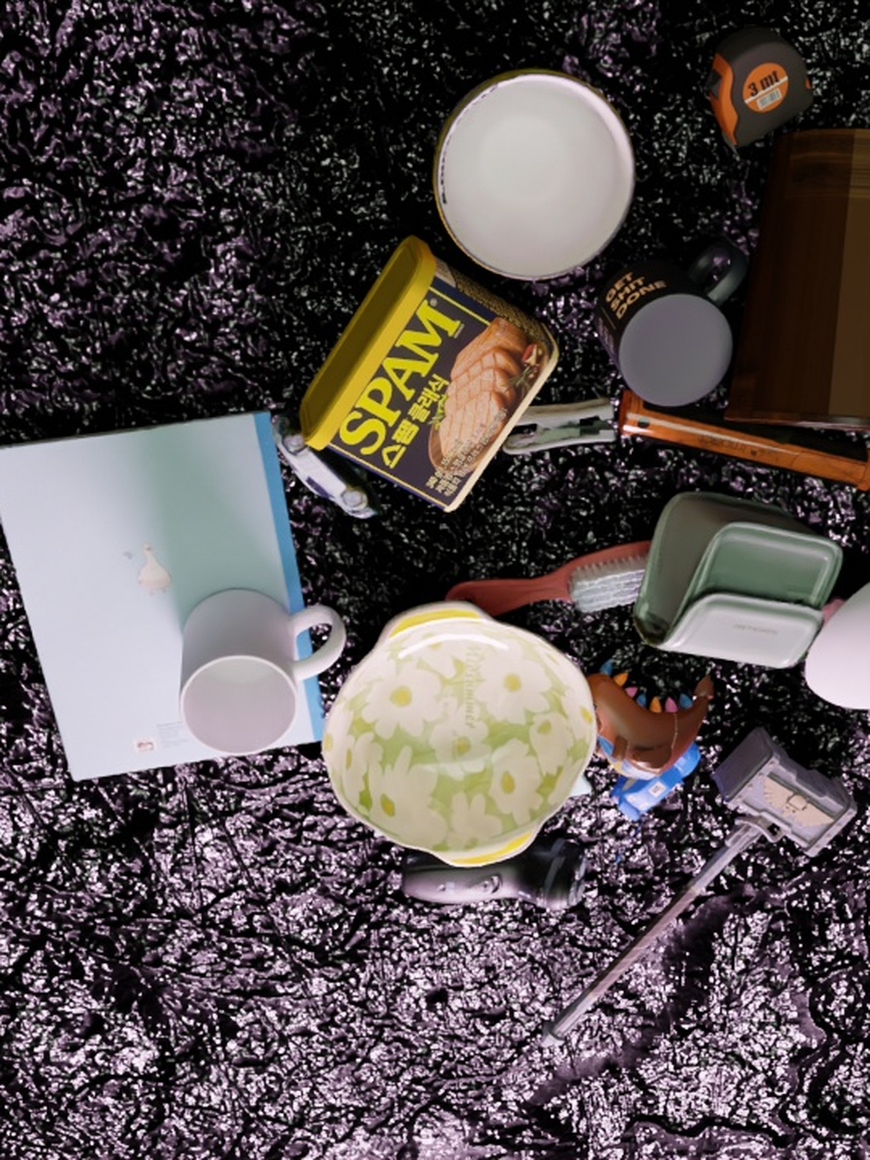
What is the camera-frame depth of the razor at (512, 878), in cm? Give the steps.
Edge pixels: (405, 864), (584, 875)
Actual size across the line of sight ≈ 13.5 cm
Apparent size = √((584 - 405)² + (875 - 864)²) = 179 px
Focal length ≈ 1480 px
Distance = focal length · actual size / apparent size = 1480 · 13.5 / 179 = 111.6 cm
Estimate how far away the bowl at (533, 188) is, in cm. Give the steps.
Edge pixels: (533, 70), (533, 281)
Actual size across the line of sight ≈ 12.4 cm
Apparent size = 281 - 70 = 211 px
Distance = focal length · actual size / apparent size = 1480 · 12.4 / 211 = 87.0 cm
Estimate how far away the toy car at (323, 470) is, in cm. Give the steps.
Edge pixels: (271, 419), (372, 517)
Actual size across the line of sight ≈ 9.0 cm
Apparent size = √((372 - 271)² + (517 - 419)²) = 141 px
Distance = focal length · actual size / apparent size = 1480 · 9.0 / 141 = 94.5 cm
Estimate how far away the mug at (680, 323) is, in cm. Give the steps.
Edge pixels: (671, 262), (671, 407)
Actual size across the line of sight ≈ 9.1 cm
Apparent size = 407 - 262 = 145 px
Distance = focal length · actual size / apparent size = 1480 · 9.1 / 145 = 92.9 cm
